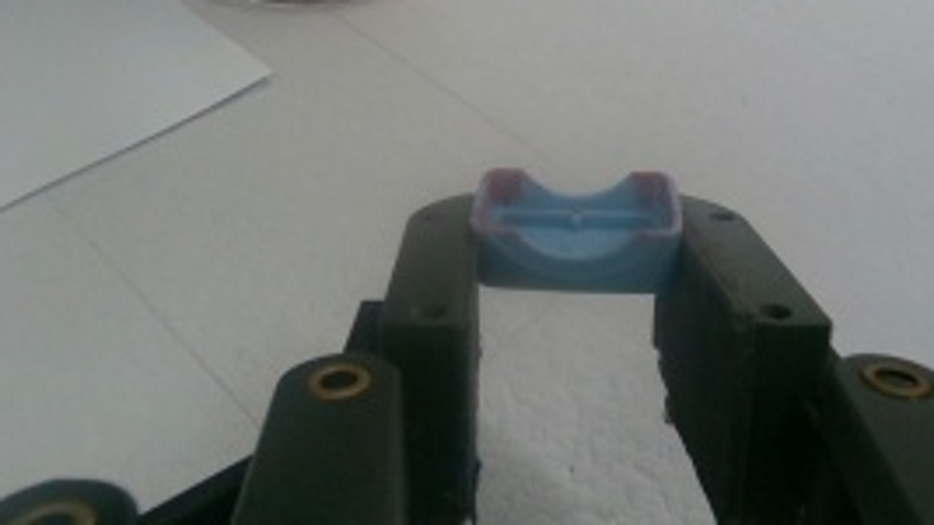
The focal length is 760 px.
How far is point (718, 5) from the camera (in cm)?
24.4
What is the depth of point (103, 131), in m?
0.178
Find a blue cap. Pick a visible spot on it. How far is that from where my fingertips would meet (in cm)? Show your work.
Where the fingertips would meet: pixel (562, 274), depth ≈ 11.2 cm
Blue cap: pixel (575, 232), depth ≈ 8.1 cm
Forward = object depth - fingertip depth = 8.1 - 11.2 = -3.1 cm
Right of the fingertips ≈ -0.1 cm
Down from the fingertips ≈ -0.7 cm
Total distance = sqrt(forward^2 + right^2 + down^2) = sqrt((-3.1)^2 + (-0.1)^2 + (-0.7)^2) = 3.2 cm
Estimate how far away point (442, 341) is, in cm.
6.5
